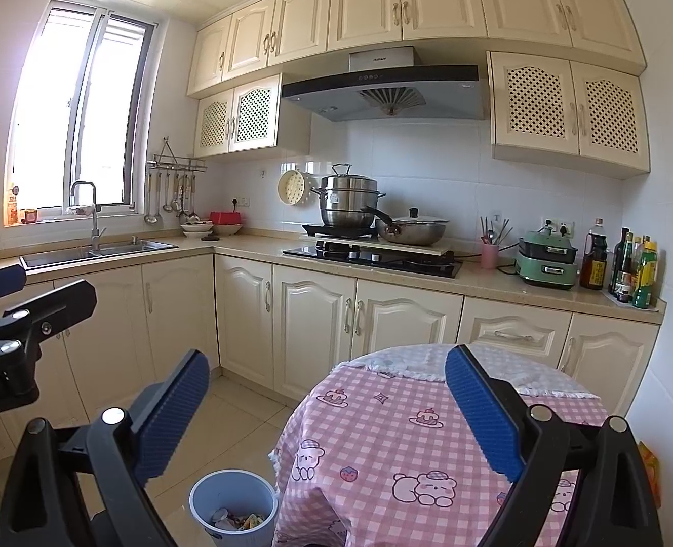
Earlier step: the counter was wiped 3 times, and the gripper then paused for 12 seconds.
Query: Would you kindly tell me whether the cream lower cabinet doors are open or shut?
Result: The cream lower cabinet doors are shut.
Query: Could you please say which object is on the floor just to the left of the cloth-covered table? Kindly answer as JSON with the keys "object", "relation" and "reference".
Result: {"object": "blue bin", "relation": "left of", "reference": "cloth-covered table"}
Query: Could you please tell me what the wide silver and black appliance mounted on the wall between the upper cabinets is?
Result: It is a range hood.
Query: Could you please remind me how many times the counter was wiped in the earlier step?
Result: 3 times
Query: How far away from the viewer does the pink checked tablecloth at (375, 457) sit?
Result: 36.1 cm.
